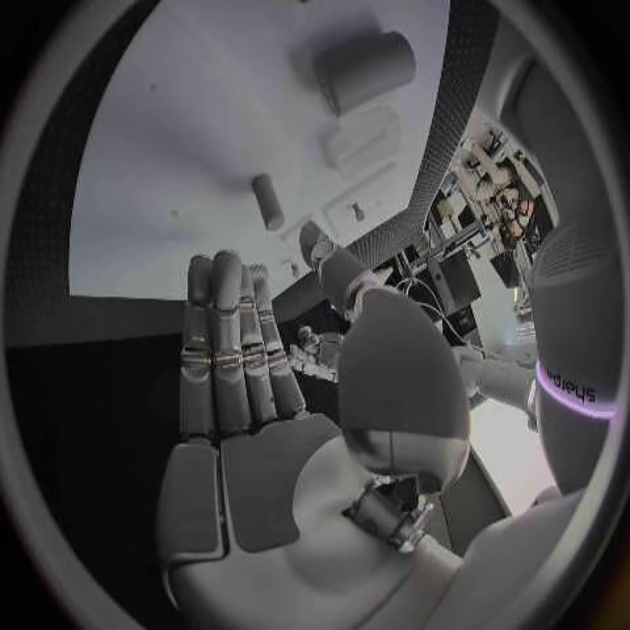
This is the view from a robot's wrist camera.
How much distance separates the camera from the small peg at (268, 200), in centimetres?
I'd estimate 11.7 centimetres.
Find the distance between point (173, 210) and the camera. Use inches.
Point (173, 210) sits about 4.1 inches away.
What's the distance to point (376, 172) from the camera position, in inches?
The depth is 7.3 inches.
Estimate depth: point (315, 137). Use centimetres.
Somewhere near 12.0 centimetres.
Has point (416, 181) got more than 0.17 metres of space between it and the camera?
yes
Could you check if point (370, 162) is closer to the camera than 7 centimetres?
no
